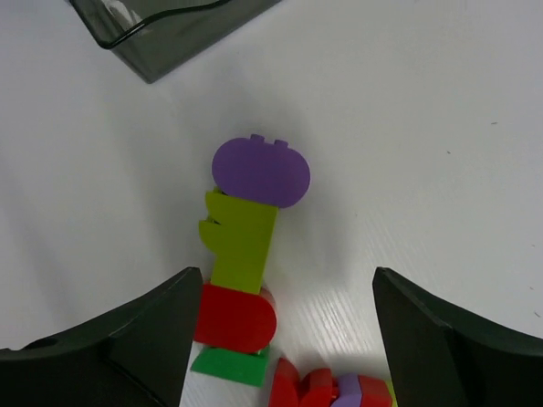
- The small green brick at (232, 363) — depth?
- Approx. 22.9 centimeters
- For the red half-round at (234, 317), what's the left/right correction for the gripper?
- Left 3.5 centimeters
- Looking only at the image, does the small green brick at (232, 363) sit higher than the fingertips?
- No
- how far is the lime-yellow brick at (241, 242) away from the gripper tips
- Approx. 8.6 centimeters
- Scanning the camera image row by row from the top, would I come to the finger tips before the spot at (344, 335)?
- Yes
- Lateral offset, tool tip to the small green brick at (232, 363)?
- Left 3.6 centimeters
